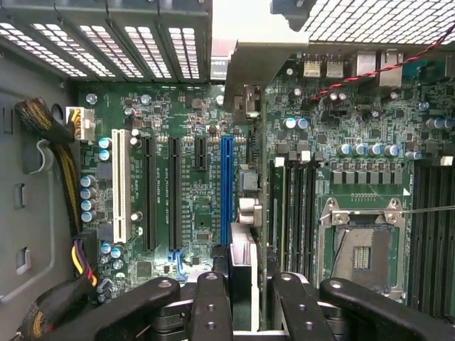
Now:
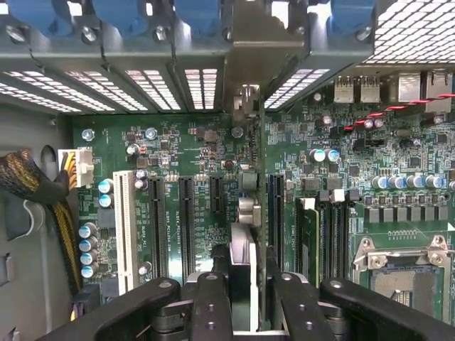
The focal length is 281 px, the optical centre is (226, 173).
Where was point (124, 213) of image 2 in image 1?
[120, 165]
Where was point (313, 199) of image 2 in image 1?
[282, 158]
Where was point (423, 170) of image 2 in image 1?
[382, 141]
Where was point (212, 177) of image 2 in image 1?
[197, 138]
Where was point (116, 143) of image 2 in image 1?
[115, 107]
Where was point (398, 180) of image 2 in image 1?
[359, 147]
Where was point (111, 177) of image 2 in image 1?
[110, 136]
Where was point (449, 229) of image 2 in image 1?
[405, 193]
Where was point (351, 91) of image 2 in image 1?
[318, 67]
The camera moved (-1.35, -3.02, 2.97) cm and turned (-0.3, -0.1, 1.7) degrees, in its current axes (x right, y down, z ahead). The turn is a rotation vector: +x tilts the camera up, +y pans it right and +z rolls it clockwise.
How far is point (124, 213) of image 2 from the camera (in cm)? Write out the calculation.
Same point in image 1: (120, 165)
Lens distortion: small
With the camera's turn undone = (120, 165) rotated by (0.3, 0.1, -1.7) degrees = (120, 167)
Shift in y = 167 - 213 = -46 px
Pixels from centre = 167 - 173 = -6 px
Depth = (focal length * move down - pixels from centre * move ahead) / shift = (281 * (-3.02) - (-6) * 2.97) / (-46) = (-848.62 - (-17.82)) / (-46) = -830.8 / (-46) = 18.1 cm
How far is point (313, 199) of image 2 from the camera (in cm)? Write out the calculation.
Same point in image 1: (282, 158)
Lens distortion: small
With the camera's turn undone = (282, 158) rotated by (0.3, 0.1, -1.7) degrees = (282, 155)
Shift in y = 155 - 199 = -44 px
Pixels from centre = 155 - 173 = -18 px
Depth = (focal length * move down - pixels from centre * move ahead) / shift = (281 * (-3.02) - (-18) * 2.97) / (-44) = (-848.62 - (-53.46)) / (-44) = -795.16 / (-44) = 18.1 cm
